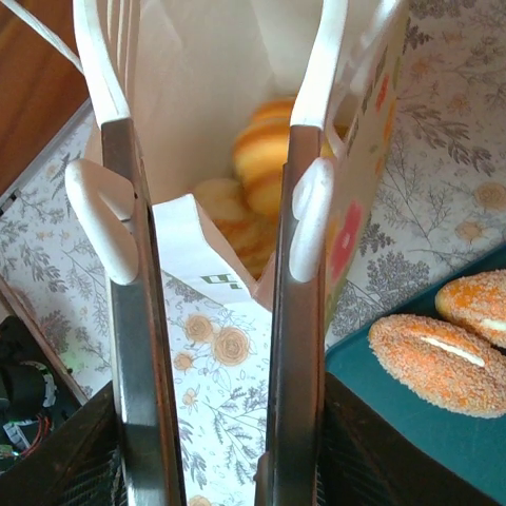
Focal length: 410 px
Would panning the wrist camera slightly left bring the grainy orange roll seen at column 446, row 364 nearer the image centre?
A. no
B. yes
A
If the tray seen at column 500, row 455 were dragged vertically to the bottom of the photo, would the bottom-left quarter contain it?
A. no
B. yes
A
